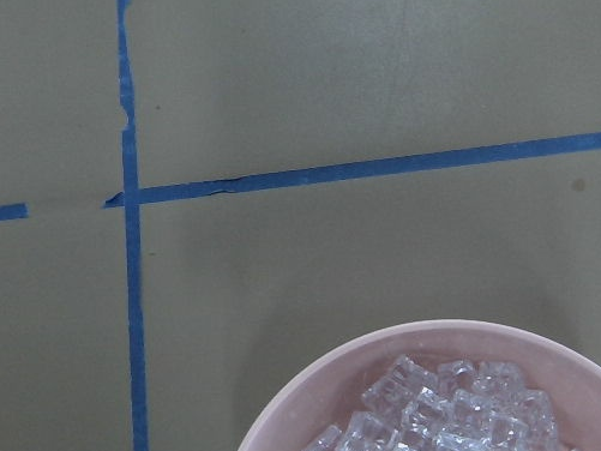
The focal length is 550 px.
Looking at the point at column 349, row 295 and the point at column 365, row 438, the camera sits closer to the point at column 365, row 438.
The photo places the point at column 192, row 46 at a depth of 376 millimetres.
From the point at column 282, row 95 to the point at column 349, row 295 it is 135 millimetres.
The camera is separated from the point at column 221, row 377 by 340 millimetres.
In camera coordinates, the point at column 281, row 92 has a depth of 361 millimetres.
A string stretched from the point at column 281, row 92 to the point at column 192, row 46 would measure 69 millimetres.
